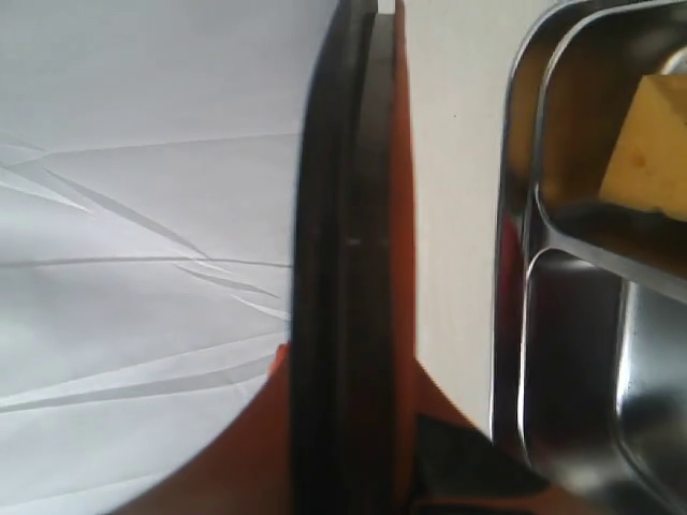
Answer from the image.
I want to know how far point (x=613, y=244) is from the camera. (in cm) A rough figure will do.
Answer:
18 cm
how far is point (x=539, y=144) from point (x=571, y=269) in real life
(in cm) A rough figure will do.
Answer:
6 cm
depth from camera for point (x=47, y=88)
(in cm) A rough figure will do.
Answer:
57 cm
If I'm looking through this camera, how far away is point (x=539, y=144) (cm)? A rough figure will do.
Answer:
21 cm
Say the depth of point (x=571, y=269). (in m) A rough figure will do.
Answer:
0.23 m
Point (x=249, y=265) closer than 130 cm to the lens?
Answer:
yes
